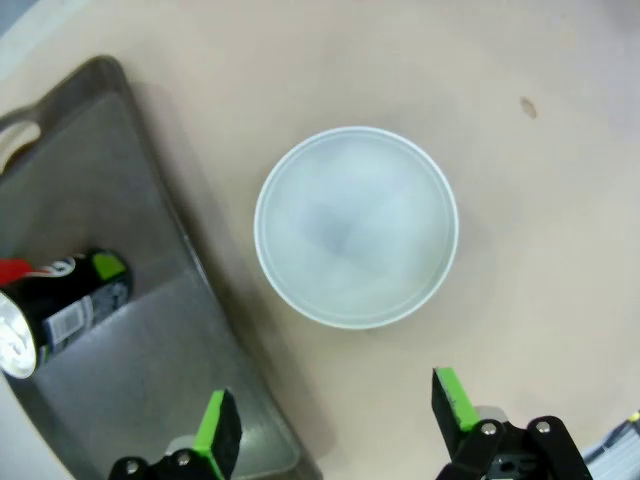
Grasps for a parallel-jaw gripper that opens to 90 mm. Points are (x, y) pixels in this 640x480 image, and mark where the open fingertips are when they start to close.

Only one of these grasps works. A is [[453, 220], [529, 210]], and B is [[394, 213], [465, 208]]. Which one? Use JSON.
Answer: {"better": "B", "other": "misses"}

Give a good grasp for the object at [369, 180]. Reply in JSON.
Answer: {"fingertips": [[369, 217], [449, 177]]}

